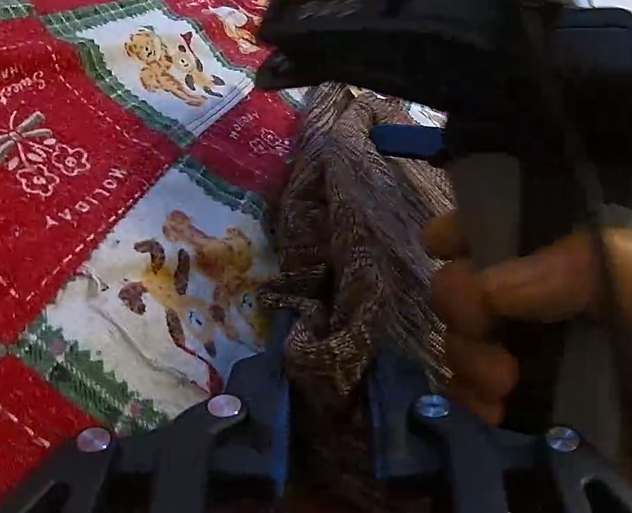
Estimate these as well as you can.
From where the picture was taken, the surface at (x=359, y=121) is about 21.6cm away.
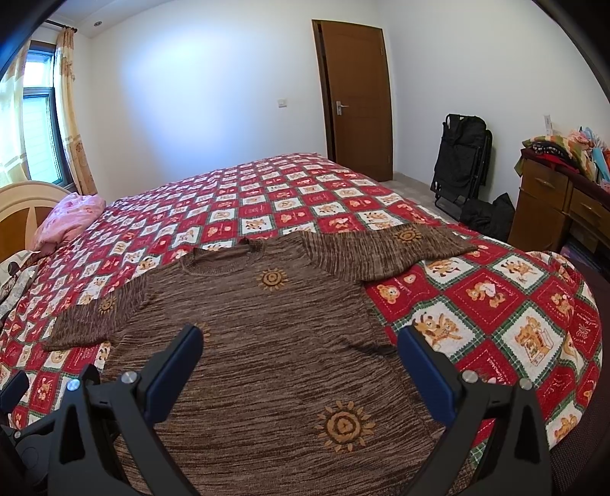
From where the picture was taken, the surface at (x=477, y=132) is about 118.1cm away.
